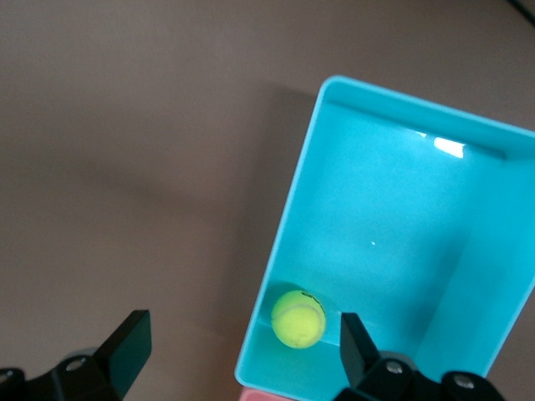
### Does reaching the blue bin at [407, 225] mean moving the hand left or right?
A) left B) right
B

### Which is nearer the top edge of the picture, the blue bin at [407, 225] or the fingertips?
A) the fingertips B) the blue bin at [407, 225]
B

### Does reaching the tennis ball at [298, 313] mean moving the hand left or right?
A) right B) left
A

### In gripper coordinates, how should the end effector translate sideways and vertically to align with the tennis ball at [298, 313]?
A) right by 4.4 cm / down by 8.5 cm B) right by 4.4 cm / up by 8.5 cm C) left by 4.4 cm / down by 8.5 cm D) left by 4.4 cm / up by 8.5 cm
A

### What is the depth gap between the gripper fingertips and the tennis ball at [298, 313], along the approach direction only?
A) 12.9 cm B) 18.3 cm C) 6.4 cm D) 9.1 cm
B

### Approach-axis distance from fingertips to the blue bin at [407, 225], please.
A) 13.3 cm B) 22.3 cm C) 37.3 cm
B

